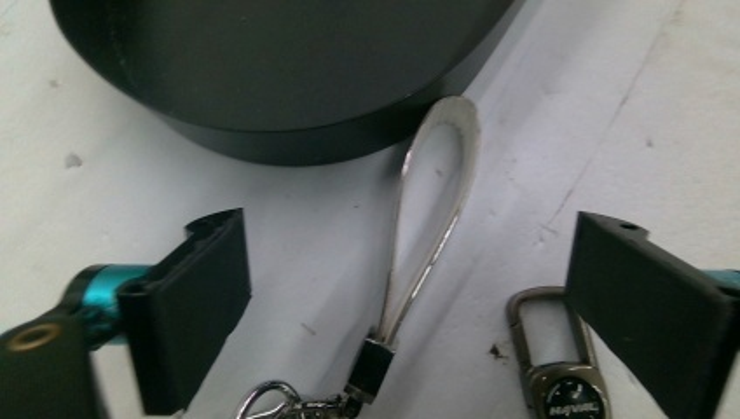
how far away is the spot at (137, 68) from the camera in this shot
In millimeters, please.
134mm
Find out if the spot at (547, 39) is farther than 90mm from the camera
yes
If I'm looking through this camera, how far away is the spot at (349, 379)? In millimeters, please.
105mm
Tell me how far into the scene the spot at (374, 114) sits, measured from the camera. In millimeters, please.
103mm
